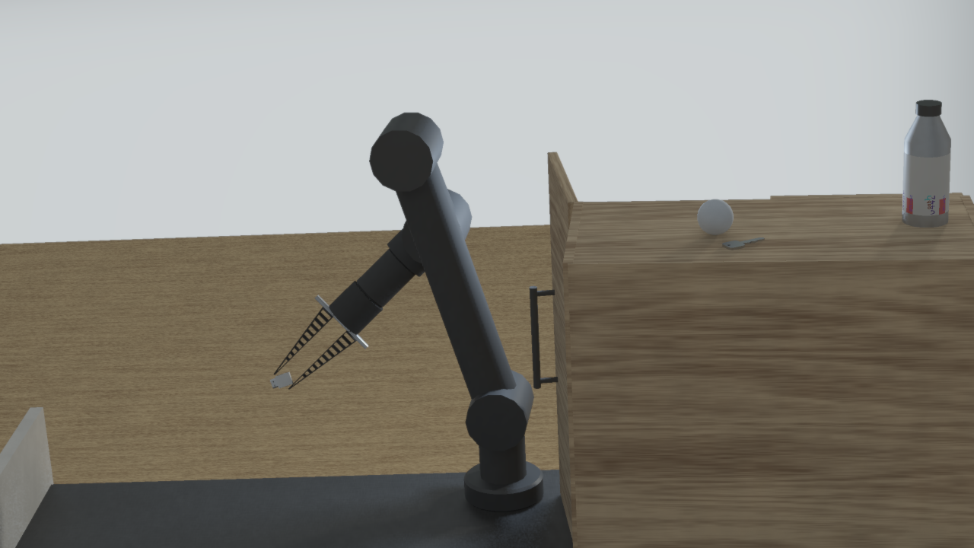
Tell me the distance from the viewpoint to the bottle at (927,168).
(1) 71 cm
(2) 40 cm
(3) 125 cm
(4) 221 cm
4
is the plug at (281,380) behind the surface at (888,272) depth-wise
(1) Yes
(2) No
1
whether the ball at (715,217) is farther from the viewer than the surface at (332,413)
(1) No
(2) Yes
1
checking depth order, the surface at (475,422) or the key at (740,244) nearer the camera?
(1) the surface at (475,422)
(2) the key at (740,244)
2
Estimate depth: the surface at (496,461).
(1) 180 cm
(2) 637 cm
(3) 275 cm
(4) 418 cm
3
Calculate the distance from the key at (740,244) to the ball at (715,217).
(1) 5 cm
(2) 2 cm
1
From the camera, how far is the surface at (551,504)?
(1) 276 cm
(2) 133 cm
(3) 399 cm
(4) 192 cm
1
